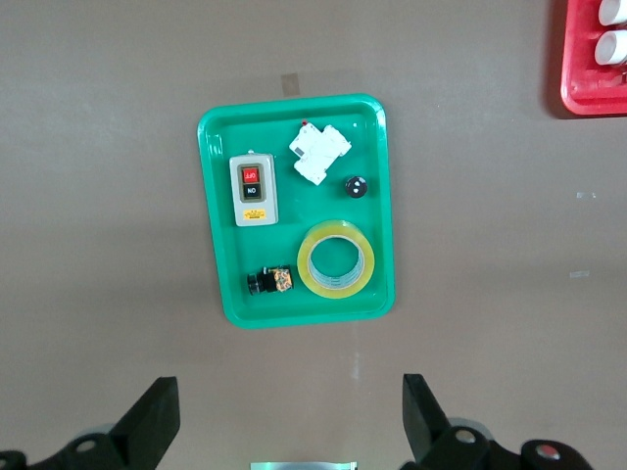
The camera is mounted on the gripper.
Question: Give me the width of the green tray at [265, 127], please. Measure in centimetres.
Answer: 26.2

Question: Give your best guess for how wide the tape at [343, 286] is. Measure in centimetres.
Answer: 11.0

Question: What is the distance between the camera and the black button at [251, 190]? Measure in centimetres.
Answer: 52.1

Question: The green tray at [265, 127] is how far from the camera? Measure in centimetres.
Answer: 55.2

